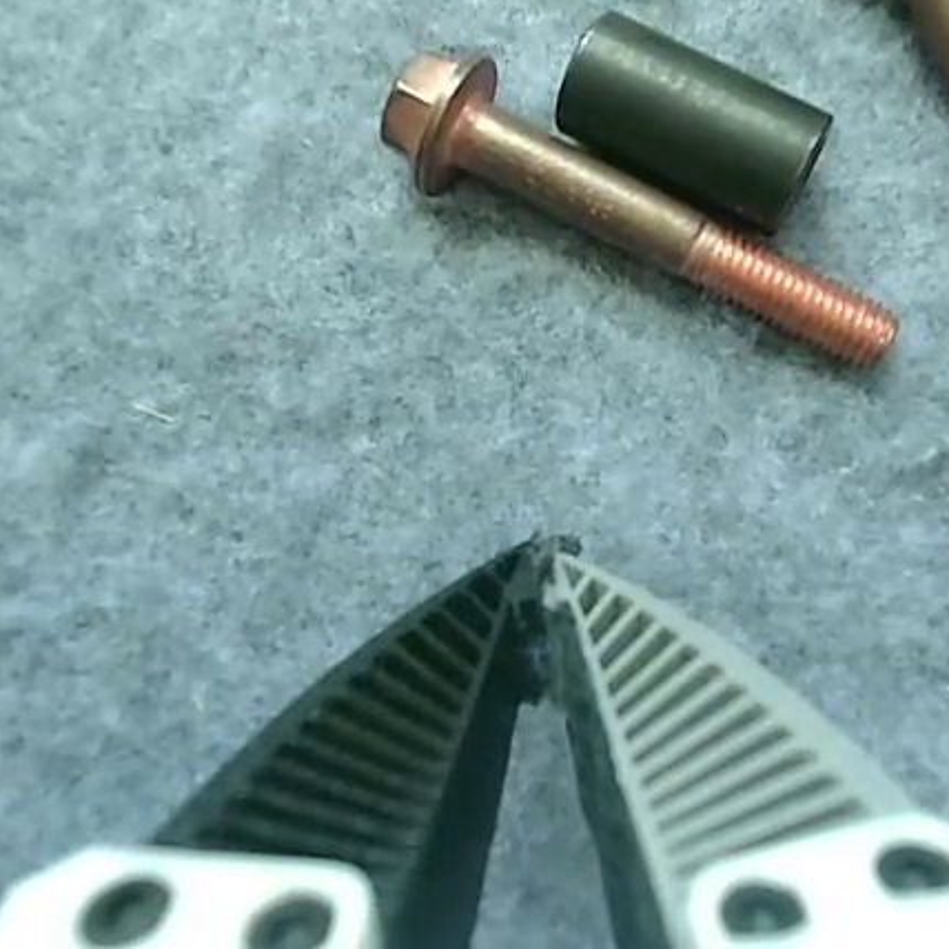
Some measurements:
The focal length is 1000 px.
Query: How long would the short black cylindrical metal sleeve at (690, 89) be if I held it up to a ruler in cm?
Result: 3.5cm
Query: How wide does the short black cylindrical metal sleeve at (690, 89) measure in cm?
Result: 1.8cm
Query: what depth is the short black cylindrical metal sleeve at (690, 89) at
In cm, please.
Result: 13.2cm
